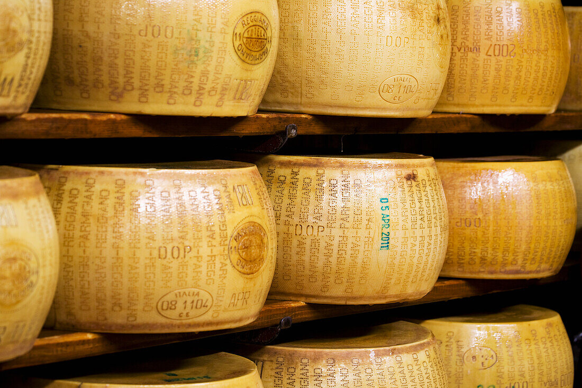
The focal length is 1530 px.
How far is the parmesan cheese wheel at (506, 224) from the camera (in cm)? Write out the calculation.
Opposite edges: (448, 217), (576, 217)
True size ~ 22.9 cm
Size in pixels = 576 - 448 = 128 px
Distance = focal length * true size / size in pixels = 1530 * 22.9 / 128 = 273.7 cm
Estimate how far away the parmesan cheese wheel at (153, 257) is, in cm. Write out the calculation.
Opposite edges: (59, 243), (276, 243)
True size ~ 31.3 cm
Size in pixels = 276 - 59 = 217 px
Distance = focal length * true size / size in pixels = 1530 * 31.3 / 217 = 220.7 cm
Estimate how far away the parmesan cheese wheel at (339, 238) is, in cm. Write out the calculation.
Opposite edges: (275, 229), (447, 229)
True size ~ 27.6 cm
Size in pixels = 447 - 275 = 172 px
Distance = focal length * true size / size in pixels = 1530 * 27.6 / 172 = 245.5 cm
